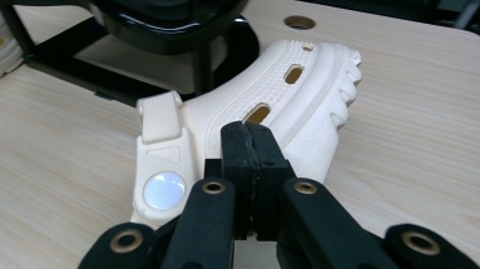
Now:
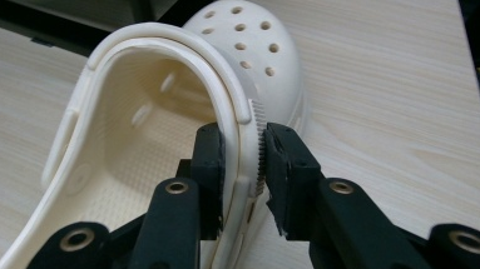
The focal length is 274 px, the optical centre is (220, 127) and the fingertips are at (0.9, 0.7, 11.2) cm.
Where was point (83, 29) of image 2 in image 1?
[140, 85]
